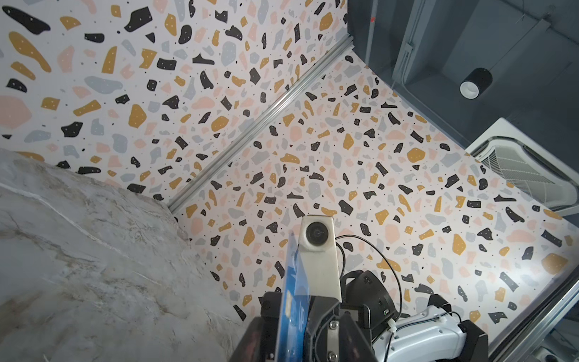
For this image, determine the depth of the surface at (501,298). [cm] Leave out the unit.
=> 65.5
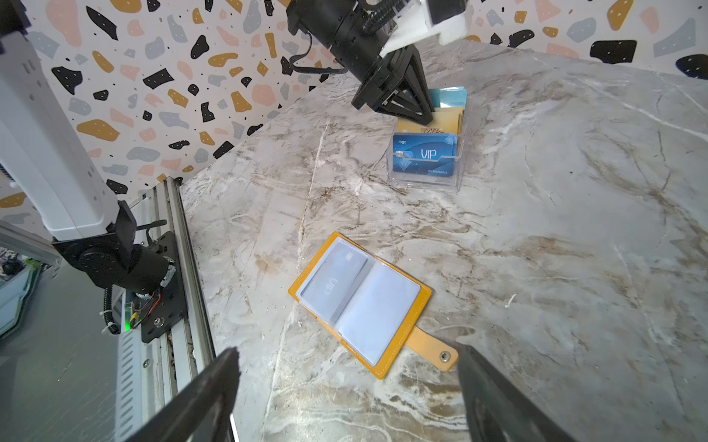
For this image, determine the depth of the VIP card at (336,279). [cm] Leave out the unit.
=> 31.8
